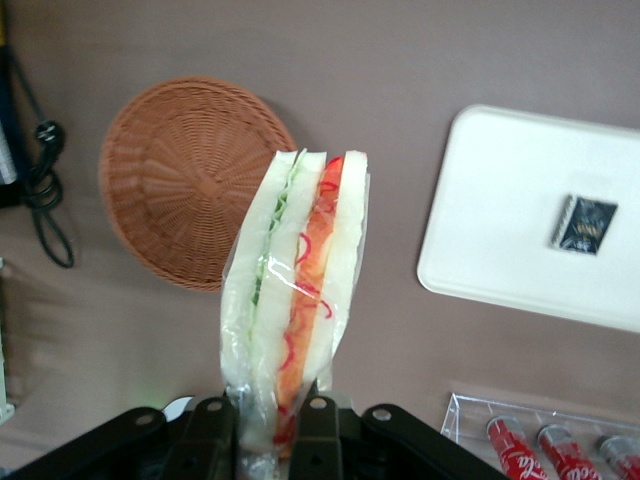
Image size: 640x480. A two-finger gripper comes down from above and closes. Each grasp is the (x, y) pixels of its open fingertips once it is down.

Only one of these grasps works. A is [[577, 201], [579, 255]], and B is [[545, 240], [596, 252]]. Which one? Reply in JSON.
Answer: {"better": "B", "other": "finger_hits_object"}

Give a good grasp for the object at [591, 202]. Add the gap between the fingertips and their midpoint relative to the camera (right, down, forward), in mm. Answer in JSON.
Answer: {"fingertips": [[573, 255], [593, 192]], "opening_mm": 89, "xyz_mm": [362, -29, 535]}

